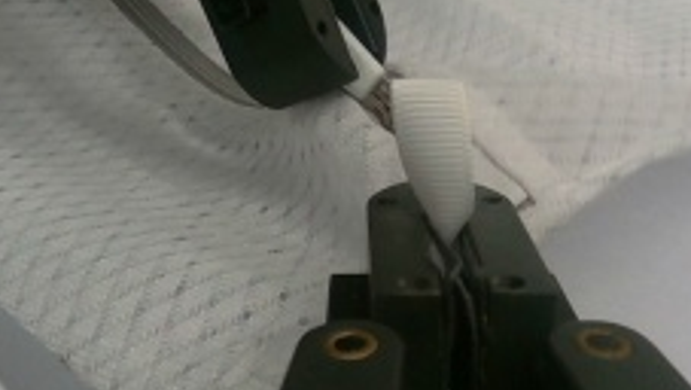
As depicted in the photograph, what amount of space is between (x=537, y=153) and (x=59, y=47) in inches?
5.68

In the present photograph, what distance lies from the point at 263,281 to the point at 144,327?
0.092 feet

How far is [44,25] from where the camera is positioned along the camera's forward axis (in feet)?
0.676

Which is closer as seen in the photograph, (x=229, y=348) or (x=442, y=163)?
(x=442, y=163)

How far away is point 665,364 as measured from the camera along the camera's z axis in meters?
0.065

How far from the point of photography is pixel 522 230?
9.0 cm

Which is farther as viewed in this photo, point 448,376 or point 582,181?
point 582,181

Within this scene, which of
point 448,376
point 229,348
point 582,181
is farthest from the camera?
point 582,181

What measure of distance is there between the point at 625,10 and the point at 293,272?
0.166 m

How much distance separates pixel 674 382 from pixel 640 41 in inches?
7.69

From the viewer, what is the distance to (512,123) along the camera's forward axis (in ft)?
0.628

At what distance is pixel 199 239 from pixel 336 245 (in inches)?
1.31

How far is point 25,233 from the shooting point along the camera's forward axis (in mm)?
159

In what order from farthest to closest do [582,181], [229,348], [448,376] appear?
[582,181]
[229,348]
[448,376]

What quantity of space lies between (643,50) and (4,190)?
20.3cm

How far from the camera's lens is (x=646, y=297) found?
0.580 ft

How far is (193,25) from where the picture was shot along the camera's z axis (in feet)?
0.685

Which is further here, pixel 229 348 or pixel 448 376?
pixel 229 348

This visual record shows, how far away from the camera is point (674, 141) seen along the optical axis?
0.637ft

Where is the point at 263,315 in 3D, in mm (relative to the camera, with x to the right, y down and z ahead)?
(-17, 26, 144)

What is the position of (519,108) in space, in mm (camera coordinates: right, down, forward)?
(52, -26, 196)

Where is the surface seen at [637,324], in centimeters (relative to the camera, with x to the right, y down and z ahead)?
(7.8, 3.5, 17.2)

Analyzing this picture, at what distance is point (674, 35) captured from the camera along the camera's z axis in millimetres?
233
